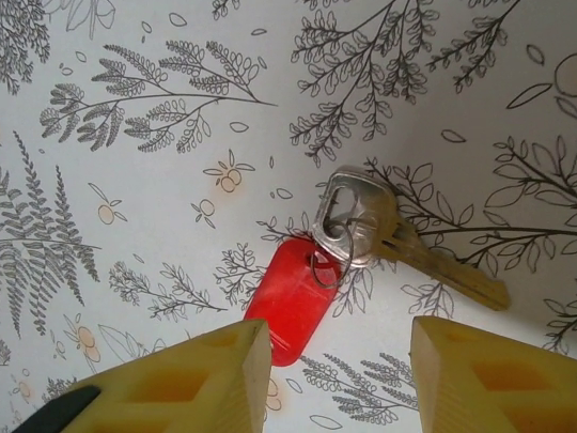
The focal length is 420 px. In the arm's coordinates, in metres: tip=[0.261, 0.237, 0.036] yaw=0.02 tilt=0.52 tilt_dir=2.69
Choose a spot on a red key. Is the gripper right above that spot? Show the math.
Red key: pixel (291, 300)
Spot straight below the gripper: (378, 292)
Error right in the picture ≈ -0.026 m
Error up in the picture ≈ -0.006 m
Picture right, in the arm's axes = (cos(yaw), sin(yaw)) = (cos(0.02), sin(0.02)) = (1.000, 0.020)
Picture up, in the arm's axes = (-sin(yaw), cos(yaw)) = (-0.020, 1.000)
Move = error right × picture right + error up × picture up = -0.026 × (1.000, 0.020) + (-0.006) × (-0.020, 1.000) = (-0.026, -0.007) m
New position = tip + move = (0.261, 0.237) + (-0.026, -0.007) = (0.235, 0.230) m
Length of the move = √((-0.026)² + (-0.007)²) = 0.027 m
Lined up (within 0.02 m)? 0.027 ≥ 0.02, so no
